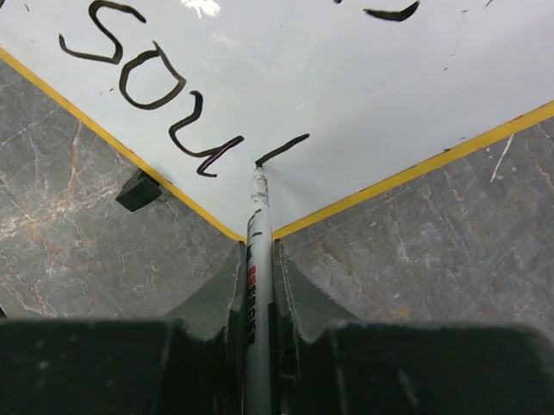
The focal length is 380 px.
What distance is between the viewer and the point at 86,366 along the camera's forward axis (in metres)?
0.03

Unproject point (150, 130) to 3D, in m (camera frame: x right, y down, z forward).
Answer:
(-0.064, -0.038, 0.186)

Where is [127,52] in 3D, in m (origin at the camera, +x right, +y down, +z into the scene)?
(-0.064, -0.066, 0.157)

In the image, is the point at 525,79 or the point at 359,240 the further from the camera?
the point at 359,240

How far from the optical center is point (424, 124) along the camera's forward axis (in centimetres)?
14.7

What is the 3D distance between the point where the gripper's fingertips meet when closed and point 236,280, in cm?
5.0

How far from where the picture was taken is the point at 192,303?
86mm

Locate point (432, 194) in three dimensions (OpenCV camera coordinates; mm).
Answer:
(122, -10, 297)

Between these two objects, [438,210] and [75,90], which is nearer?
[75,90]

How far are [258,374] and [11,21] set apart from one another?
182 mm

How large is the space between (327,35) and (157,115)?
8.9 cm

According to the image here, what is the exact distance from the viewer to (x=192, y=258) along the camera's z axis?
0.26 meters

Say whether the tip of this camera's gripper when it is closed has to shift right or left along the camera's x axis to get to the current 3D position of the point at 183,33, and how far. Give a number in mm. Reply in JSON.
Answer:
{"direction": "left", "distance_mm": 31}

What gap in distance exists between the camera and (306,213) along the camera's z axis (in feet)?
0.65

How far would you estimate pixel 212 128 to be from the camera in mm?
174

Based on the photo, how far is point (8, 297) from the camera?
0.23 metres

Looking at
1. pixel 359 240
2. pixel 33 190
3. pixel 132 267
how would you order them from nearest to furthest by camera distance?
pixel 33 190 → pixel 132 267 → pixel 359 240

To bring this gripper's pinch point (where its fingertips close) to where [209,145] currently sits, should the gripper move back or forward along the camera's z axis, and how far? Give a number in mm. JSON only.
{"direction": "forward", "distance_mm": 33}

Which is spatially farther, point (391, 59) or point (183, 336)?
point (391, 59)

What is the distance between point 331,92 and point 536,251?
308mm

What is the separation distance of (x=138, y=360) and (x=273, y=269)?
0.269ft

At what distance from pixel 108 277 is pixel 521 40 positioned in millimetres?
246

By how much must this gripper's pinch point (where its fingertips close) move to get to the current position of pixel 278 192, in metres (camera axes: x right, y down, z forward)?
(0.006, -0.025, 0.044)

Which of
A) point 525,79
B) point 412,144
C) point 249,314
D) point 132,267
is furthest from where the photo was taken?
point 132,267

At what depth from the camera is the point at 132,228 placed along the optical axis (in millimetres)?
238

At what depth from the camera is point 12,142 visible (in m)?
0.20

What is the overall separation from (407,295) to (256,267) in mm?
243
